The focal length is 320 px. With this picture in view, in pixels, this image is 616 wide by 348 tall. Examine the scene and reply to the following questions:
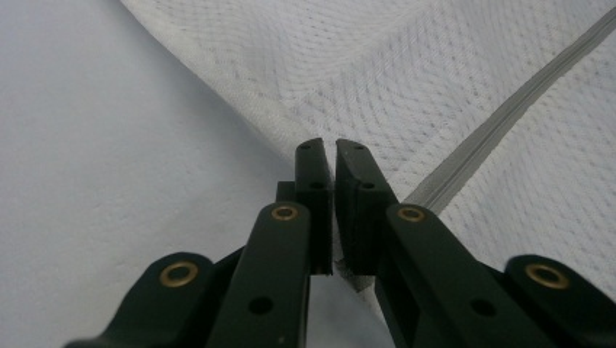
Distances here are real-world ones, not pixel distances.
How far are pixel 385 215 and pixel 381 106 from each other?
0.10 meters

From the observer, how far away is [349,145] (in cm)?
11.2

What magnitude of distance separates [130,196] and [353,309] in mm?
103

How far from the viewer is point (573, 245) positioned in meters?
0.15

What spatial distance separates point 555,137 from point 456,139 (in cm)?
6.3

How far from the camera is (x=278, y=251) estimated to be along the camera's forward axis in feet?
0.21

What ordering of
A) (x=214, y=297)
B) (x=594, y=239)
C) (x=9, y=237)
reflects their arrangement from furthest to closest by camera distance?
(x=594, y=239)
(x=9, y=237)
(x=214, y=297)

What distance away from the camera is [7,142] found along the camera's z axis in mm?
138

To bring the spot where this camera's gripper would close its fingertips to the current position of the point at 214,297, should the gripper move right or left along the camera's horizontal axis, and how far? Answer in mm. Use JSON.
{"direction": "left", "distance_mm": 28}

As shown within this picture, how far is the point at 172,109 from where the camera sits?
0.15 metres

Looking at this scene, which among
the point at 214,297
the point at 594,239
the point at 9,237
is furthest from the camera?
the point at 594,239

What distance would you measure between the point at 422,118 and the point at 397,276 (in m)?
0.11

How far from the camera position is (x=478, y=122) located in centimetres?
17.1

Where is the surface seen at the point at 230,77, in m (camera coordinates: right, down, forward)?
(-0.035, -0.044, 0.143)

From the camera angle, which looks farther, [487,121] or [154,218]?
[487,121]

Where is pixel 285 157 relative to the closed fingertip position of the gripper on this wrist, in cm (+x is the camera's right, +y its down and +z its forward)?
(-1.9, -0.9, 2.2)

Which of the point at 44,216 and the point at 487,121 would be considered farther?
the point at 487,121

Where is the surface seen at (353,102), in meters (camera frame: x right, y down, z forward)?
(0.024, -0.037, 0.164)

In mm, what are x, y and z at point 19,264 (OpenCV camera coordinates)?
(-110, 34, 119)

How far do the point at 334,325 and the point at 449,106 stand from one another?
0.13 meters

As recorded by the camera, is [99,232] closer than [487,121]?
Yes

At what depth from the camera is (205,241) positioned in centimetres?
12.9

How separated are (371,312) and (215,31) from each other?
15.1 cm

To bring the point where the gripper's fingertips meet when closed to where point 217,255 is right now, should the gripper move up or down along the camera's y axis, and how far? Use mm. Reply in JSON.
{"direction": "down", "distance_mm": 31}

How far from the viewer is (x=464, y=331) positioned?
4.8 centimetres

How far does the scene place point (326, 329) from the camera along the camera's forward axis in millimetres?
121

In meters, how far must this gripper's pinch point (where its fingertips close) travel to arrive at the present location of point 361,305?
0.05
